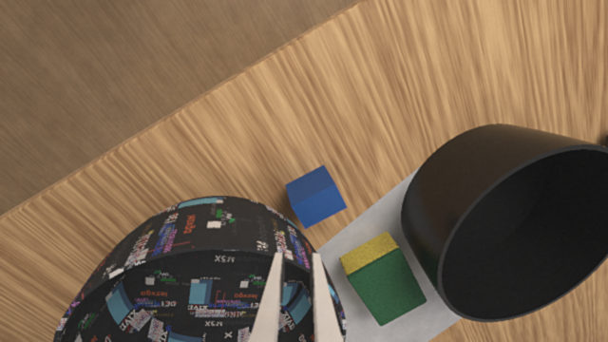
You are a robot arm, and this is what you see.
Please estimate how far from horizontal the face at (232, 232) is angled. Roughly 88 degrees.
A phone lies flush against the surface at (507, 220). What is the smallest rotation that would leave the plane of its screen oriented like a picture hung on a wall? Roughly 90 degrees.
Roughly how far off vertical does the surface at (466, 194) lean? Roughly 2 degrees.
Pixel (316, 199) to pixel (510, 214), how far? Roughly 28.0 centimetres.
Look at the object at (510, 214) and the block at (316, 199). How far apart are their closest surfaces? Roughly 8.1 centimetres.
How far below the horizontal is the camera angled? Roughly 63 degrees.
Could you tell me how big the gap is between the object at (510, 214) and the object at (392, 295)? Roughly 1.1 centimetres.
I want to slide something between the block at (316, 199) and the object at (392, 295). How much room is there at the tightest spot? Roughly 9.0 centimetres.
